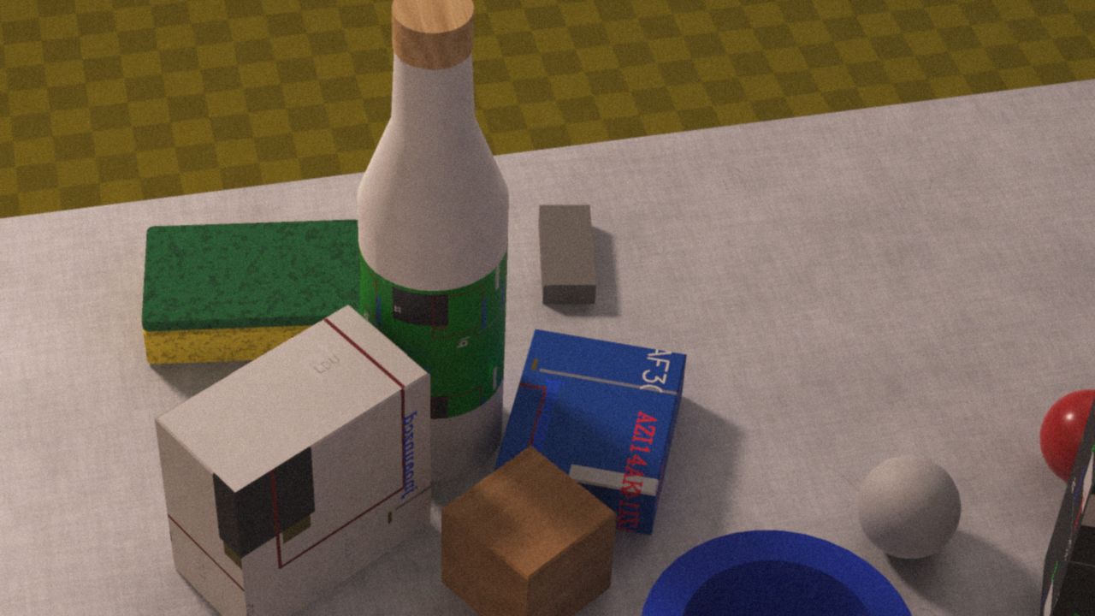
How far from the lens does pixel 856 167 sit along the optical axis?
43.78 inches

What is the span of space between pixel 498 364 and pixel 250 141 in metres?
1.484

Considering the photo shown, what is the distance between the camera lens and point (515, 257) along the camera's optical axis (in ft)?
3.469

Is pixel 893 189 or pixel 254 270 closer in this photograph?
pixel 254 270

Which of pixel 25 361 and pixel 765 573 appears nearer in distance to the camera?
pixel 765 573

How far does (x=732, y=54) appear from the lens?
8.219 feet

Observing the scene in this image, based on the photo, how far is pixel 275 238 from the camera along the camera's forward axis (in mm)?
1021

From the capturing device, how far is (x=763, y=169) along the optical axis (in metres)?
1.108

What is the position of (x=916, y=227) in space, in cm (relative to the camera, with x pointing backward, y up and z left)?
(-108.2, 3.9, -17.9)

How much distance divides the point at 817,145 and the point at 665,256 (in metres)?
0.115

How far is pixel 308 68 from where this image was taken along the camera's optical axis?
8.078ft

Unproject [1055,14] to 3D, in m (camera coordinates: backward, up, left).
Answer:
(-2.577, 0.339, -0.587)

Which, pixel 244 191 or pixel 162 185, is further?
pixel 162 185

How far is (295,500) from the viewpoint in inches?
33.81

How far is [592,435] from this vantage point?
94.3cm

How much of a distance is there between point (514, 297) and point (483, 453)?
0.105m

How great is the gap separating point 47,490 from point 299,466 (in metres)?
0.155
